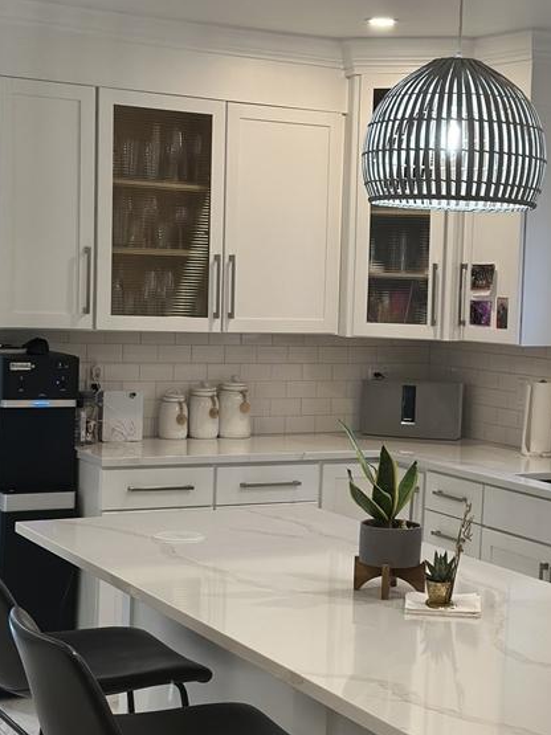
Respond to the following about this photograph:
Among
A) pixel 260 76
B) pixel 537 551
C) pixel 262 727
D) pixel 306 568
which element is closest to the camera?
pixel 262 727

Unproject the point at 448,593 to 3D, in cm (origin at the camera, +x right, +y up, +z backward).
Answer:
(36, -47, -257)

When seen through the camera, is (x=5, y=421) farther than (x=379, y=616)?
Yes

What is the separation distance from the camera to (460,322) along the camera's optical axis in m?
5.28

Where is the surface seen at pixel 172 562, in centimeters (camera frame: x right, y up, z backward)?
(-24, -46, -298)

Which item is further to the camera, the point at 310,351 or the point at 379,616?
the point at 310,351

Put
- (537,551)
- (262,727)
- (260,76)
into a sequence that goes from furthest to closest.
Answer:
(260,76) → (537,551) → (262,727)

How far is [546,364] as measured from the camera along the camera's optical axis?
5301 millimetres

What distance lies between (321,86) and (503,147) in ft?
8.68

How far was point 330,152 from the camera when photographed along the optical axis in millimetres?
5331

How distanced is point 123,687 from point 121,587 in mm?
225

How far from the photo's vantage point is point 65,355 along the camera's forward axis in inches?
189

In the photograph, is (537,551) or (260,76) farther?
(260,76)

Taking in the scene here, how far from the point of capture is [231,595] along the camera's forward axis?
2.68 metres

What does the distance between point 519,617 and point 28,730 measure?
8.44ft

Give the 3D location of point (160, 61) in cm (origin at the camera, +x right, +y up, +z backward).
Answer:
(-45, 120, -499)

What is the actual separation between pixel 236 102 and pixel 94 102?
0.59 meters

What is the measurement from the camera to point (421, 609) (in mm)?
2561

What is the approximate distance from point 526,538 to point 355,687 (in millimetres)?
2479

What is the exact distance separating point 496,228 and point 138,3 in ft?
5.44

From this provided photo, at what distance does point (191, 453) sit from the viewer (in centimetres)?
494

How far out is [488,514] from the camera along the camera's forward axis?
15.2ft

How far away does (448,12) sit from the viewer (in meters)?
4.60
